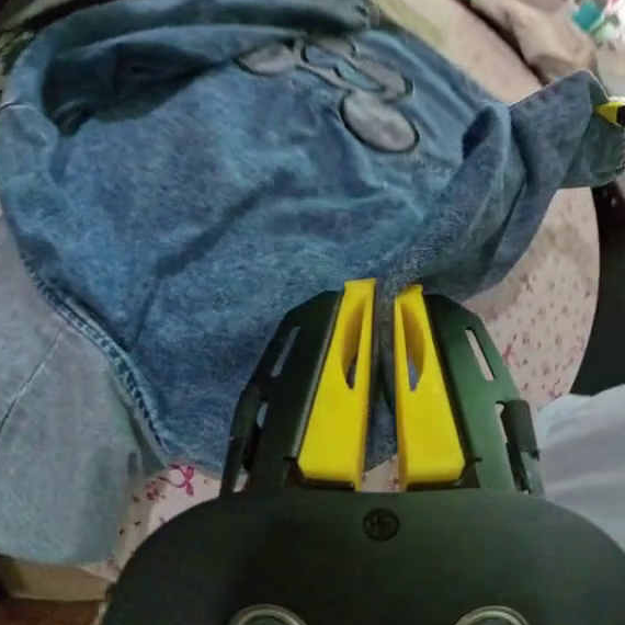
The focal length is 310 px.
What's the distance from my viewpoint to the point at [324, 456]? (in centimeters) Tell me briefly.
The point at [324, 456] has a depth from the camera of 6.7 centimeters.
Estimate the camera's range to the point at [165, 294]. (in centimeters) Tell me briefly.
The point at [165, 294] appears at a camera distance of 23.4 centimeters.
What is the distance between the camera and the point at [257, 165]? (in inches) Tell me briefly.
Along the camera's viewing axis, the point at [257, 165] is 10.8 inches out.
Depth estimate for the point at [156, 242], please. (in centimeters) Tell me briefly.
The point at [156, 242] is at a depth of 24.0 centimeters.
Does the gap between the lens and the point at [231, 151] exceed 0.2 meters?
Yes
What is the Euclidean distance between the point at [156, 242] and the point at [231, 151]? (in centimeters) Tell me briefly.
The distance of the point at [156, 242] from the point at [231, 151] is about 11.1 centimeters.
